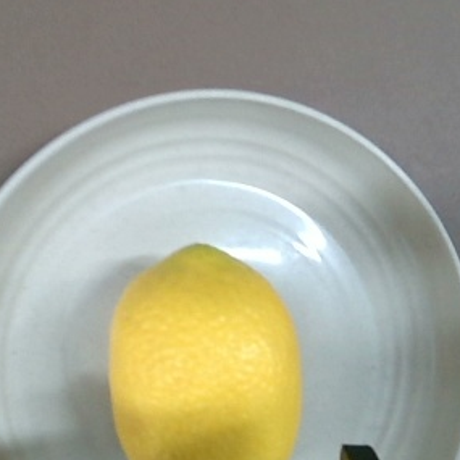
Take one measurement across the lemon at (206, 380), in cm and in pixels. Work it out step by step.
Actual size ≈ 5.8 cm
Endpoints: (110, 380), (301, 380)
Size in the image = 301 - 110 = 191 px
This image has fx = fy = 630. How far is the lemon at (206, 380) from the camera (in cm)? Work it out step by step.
Depth = focal length × actual size / size in the image = 630 × 5.8 / 191 = 19.1 cm
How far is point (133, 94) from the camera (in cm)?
23.8
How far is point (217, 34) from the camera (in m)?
0.24
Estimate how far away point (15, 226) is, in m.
0.21
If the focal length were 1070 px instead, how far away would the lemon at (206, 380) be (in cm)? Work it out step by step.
Depth = focal length × actual size / size in the image = 1070 × 5.8 / 191 = 32.5 cm
